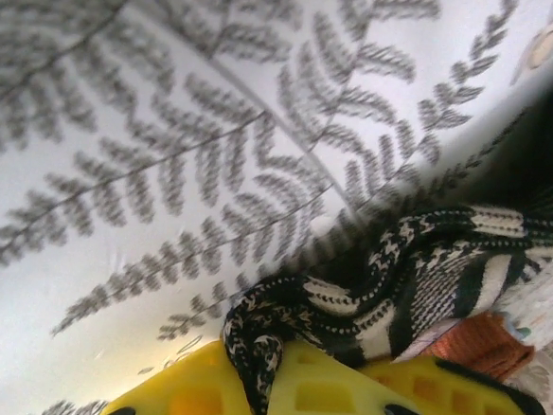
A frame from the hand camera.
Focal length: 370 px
Input: In a copy of this image mirrored top-to-bottom, is the orange cuff located at [482, 346] to the right or left of the sock located at [264, 374]?
Output: Right.
Input: Moving from the sock located at [264, 374] to the orange cuff located at [482, 346], does the horizontal pixel coordinate increase?
Output: Yes.
Input: Suppose a leash fixed at the camera lets a toy go as far as the orange cuff located at [482, 346] at most. Could the toy get to the sock located at [264, 374]?
Output: Yes.
